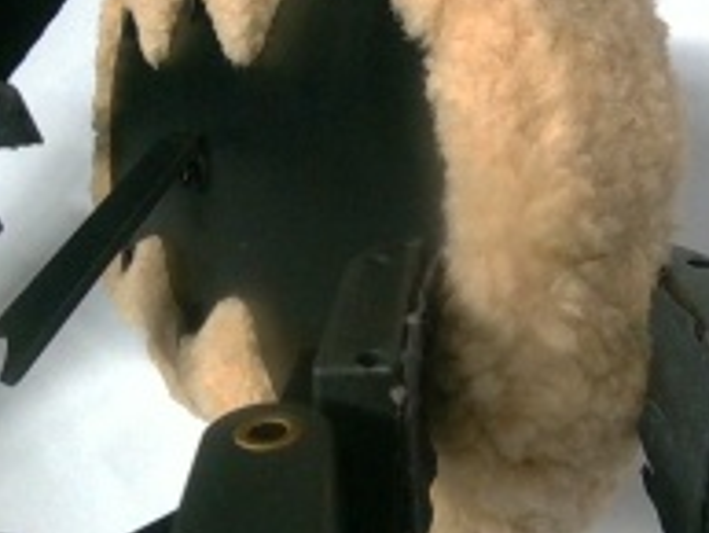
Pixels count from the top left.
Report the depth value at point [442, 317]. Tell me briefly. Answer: About 9.5 cm from the camera.
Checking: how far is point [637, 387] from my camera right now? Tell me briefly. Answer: Maybe 9.0 cm.
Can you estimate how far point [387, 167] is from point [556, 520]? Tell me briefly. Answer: It's about 6.1 cm.
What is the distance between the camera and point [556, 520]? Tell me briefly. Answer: The depth is 9.3 cm.
